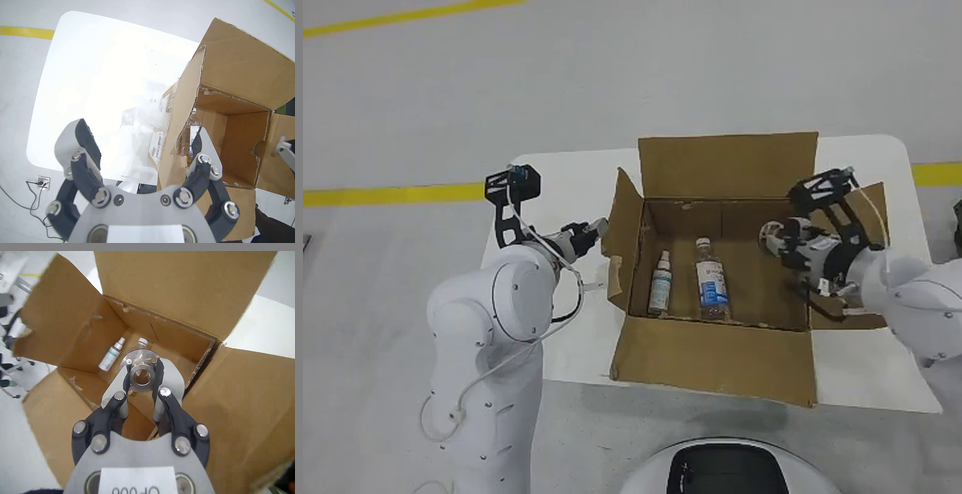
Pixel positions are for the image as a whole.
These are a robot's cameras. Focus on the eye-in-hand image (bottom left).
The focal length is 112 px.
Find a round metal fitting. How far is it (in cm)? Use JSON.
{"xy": [140, 376], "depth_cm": 13.5}
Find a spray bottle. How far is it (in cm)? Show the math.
Location: (112, 354)
Edges: (102, 370), (123, 337)
Apparent span = √((123 - 102)² + (370 - 337)²) = 39 px
True span ≈ 13.8 cm
Distance = focal length × true span / apparent span = 112 × 13.8 / 39 = 39.6 cm
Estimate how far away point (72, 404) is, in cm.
23.6
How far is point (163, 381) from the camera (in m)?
0.10
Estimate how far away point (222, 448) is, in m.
0.11
